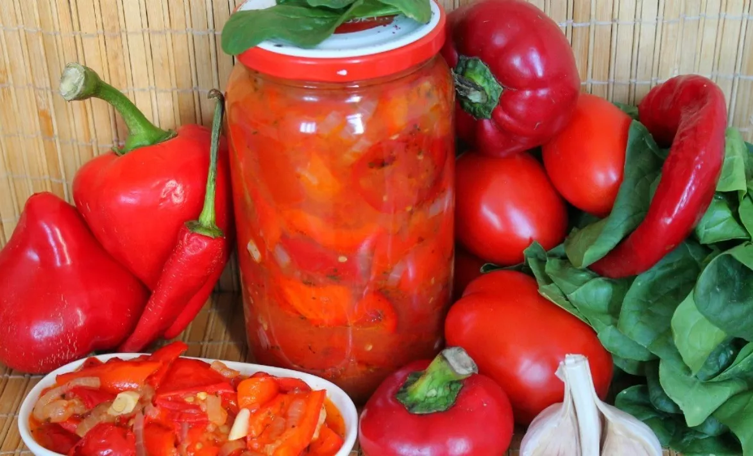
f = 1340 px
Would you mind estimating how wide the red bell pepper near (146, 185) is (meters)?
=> For the red bell pepper near (146, 185), the width is 0.063 m.
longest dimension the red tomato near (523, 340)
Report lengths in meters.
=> Based on the photo, the length of the red tomato near (523, 340) is estimated at 0.067 m.
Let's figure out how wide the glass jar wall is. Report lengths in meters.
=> The glass jar wall measures 0.080 m across.
